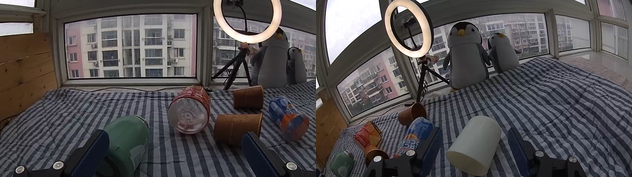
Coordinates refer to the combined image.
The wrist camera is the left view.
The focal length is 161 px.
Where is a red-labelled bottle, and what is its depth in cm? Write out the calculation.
Pixel: (189, 114)
Endpoints: (167, 109), (210, 109)
Size in pixels = 210 - 167 = 43 px
Physical size ≈ 8.1 cm
Depth = focal length * physical size / size in pixels = 161 * 8.1 / 43 = 30.3 cm
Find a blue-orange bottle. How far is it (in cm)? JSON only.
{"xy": [288, 119], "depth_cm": 25.6}
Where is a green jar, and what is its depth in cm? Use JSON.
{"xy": [125, 152], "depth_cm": 18.0}
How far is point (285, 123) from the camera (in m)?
0.263
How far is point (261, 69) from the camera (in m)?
0.605
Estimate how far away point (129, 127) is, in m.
0.224
